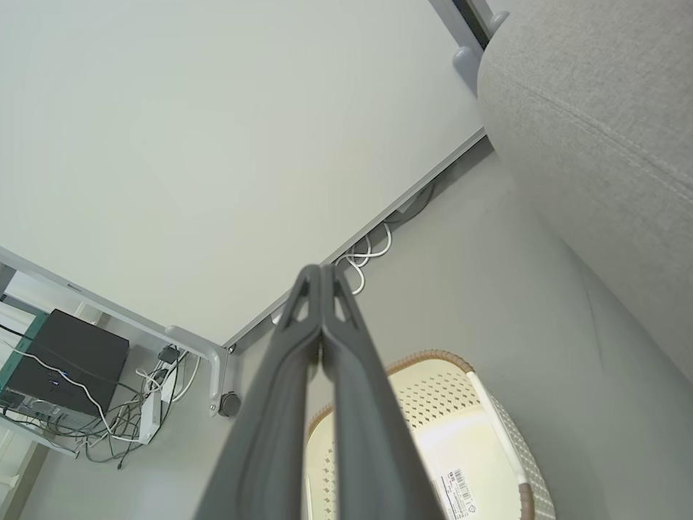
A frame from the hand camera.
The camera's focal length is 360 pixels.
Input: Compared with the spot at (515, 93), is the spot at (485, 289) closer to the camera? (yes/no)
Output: no
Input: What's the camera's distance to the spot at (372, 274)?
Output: That's 85.3 cm.
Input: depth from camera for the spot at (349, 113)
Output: Roughly 67.2 cm.
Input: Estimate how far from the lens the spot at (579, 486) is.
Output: 40.5 cm, roughly.
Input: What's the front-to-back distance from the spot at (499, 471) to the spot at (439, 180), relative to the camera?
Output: 41.2 cm behind.
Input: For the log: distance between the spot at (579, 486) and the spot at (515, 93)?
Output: approx 43.2 cm
